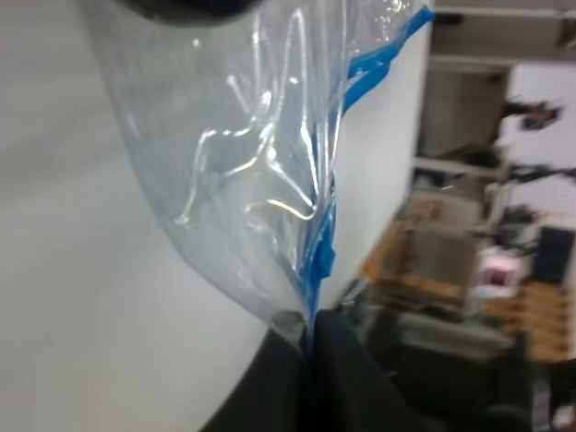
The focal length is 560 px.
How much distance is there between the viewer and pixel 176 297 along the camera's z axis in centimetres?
20.9

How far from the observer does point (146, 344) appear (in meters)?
0.199

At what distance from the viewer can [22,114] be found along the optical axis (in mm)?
136

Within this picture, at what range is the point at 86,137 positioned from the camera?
155 millimetres

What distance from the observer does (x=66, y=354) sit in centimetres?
16.4

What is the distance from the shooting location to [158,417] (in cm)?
21.4

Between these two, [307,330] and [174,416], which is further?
[174,416]

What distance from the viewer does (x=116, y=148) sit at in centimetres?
16.6

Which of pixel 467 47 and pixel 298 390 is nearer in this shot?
pixel 298 390

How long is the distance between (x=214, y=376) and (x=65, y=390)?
0.094 metres

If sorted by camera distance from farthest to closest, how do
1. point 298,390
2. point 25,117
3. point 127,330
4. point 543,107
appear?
point 543,107, point 127,330, point 25,117, point 298,390

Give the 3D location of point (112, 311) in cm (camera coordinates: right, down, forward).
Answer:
(-5.6, 3.0, 17.9)

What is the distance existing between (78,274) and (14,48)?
64mm

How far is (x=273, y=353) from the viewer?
0.329ft

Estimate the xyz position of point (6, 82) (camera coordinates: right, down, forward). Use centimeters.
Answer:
(-6.5, -3.1, 13.0)

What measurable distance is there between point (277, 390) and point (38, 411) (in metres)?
0.100
